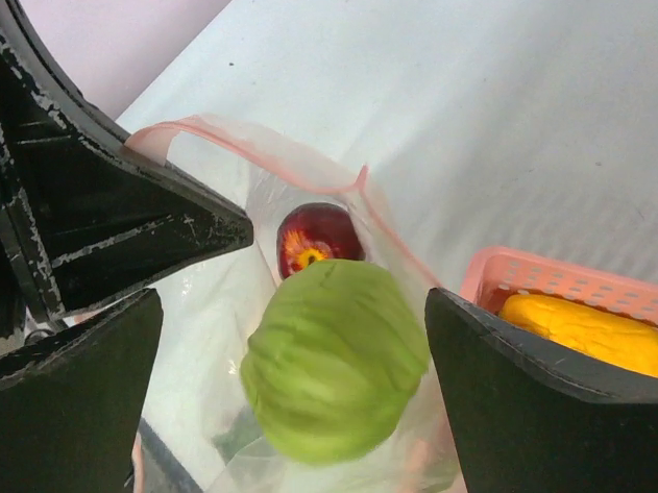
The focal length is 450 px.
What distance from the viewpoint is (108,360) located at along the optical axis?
10.2cm

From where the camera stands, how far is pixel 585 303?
0.349 m

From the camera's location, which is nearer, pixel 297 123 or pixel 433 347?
pixel 433 347

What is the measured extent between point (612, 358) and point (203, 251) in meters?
0.296

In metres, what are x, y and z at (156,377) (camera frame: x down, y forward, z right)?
(0.132, 0.436, -0.173)

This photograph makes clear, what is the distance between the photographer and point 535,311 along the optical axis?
0.343m

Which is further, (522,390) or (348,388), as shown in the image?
(348,388)

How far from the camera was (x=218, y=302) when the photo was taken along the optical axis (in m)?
0.453

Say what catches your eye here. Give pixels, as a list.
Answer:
- clear bag [208, 297]

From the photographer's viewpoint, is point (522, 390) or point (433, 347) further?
point (433, 347)

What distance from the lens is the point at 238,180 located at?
507 millimetres

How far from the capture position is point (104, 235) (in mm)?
150

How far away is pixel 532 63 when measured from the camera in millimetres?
485

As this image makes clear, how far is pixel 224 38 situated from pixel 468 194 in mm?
401

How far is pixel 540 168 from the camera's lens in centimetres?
43.7

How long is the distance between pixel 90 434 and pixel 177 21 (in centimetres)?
67.3

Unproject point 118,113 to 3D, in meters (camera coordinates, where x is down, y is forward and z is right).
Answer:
(-0.199, 0.644, -0.314)

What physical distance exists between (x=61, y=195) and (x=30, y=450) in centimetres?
9.0
